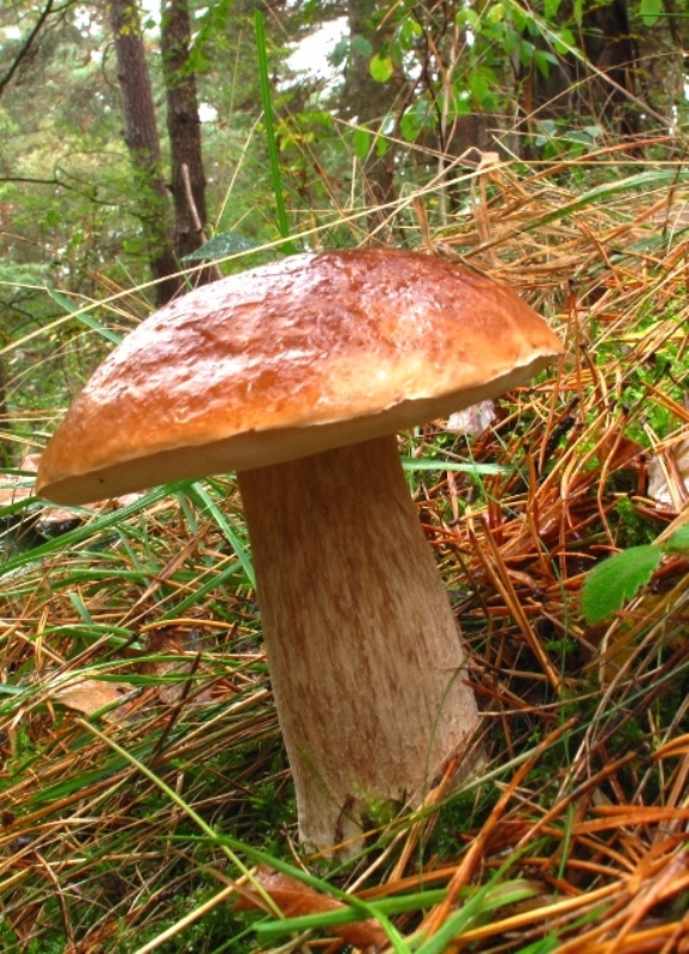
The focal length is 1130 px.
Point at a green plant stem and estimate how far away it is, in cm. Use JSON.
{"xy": [271, 129], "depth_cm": 44.0}
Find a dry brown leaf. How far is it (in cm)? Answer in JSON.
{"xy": [94, 697], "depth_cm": 44.0}
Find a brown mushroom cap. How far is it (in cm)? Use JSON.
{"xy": [291, 367], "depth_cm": 25.8}
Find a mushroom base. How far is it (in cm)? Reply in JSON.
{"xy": [354, 637], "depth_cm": 31.6}
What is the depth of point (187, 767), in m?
0.374
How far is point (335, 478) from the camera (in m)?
0.315
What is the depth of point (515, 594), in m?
0.355
